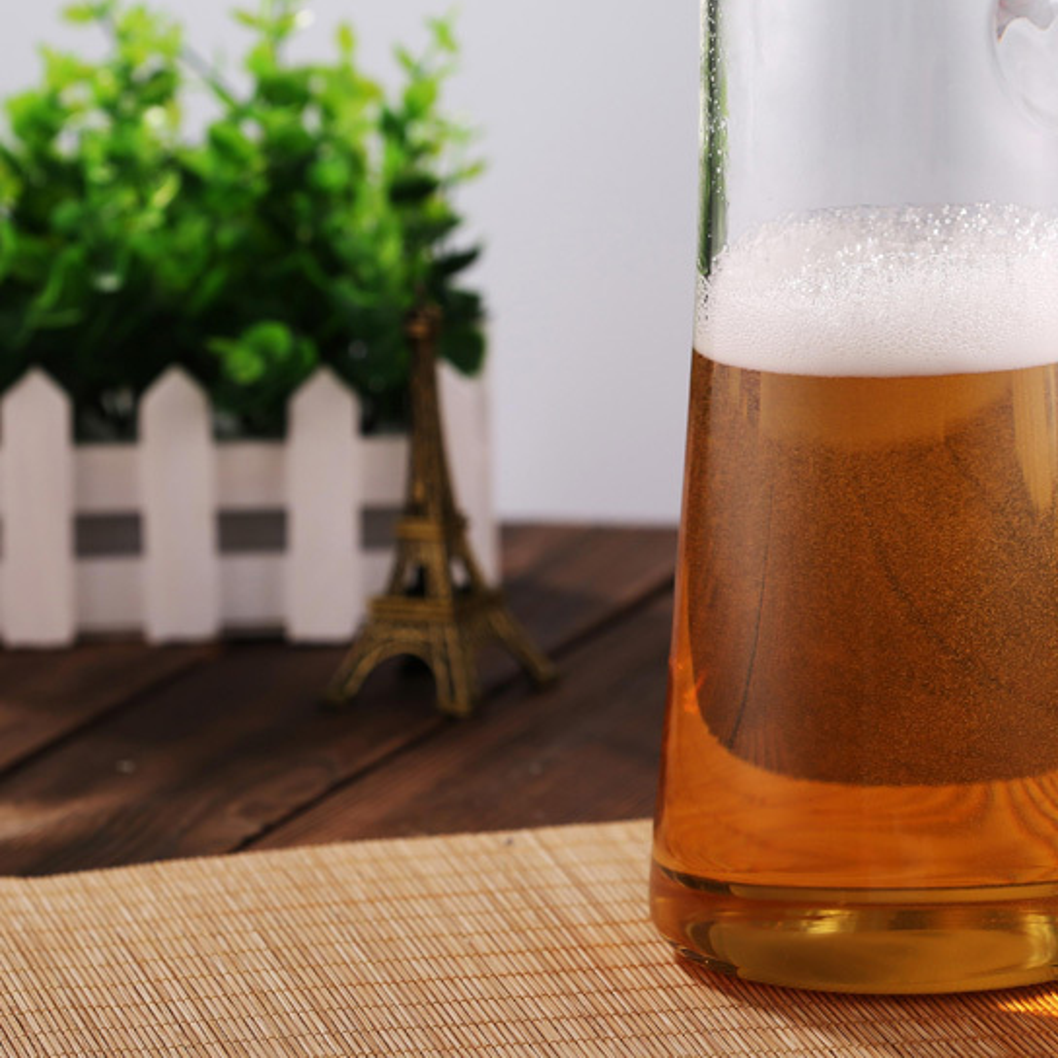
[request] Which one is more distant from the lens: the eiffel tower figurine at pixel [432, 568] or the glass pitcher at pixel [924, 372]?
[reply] The eiffel tower figurine
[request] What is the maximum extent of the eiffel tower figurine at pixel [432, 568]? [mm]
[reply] 116 mm
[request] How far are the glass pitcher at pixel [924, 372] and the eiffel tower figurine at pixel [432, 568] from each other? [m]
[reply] 0.321 m
